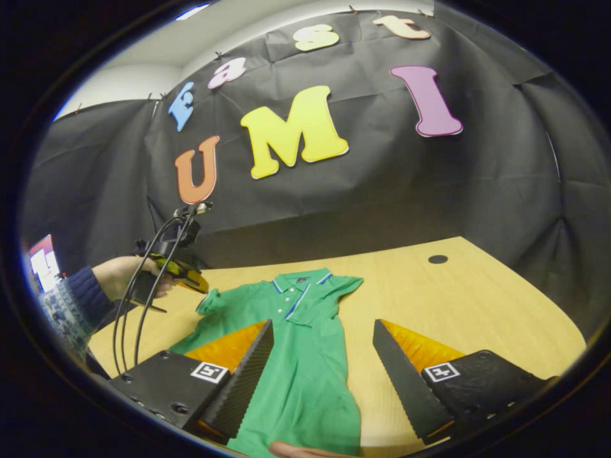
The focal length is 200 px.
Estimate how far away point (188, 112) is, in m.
0.681
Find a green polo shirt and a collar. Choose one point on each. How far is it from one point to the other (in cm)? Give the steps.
Green polo shirt: at (309, 383), depth ≈ 20.4 cm
Collar: at (317, 277), depth ≈ 52.3 cm
Difference across the image ≈ 10.1 cm
Depth difference = 52.3 - 20.4 = 31.9 cm
Straight-line distance = √(difference across the image² + depth difference²) = √(10.1² + 31.9²) = 33.5 cm
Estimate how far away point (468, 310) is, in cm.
25.9
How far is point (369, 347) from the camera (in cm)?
25.6
